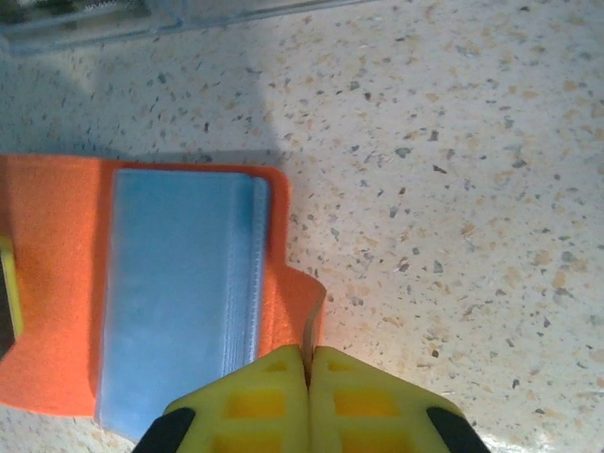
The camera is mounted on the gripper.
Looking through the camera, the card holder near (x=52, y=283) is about fifteen centimetres away.
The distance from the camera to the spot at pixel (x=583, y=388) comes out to ten centimetres.
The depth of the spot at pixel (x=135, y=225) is thirteen centimetres.
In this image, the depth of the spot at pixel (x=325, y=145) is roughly twelve centimetres.
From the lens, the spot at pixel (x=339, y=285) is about twelve centimetres away.
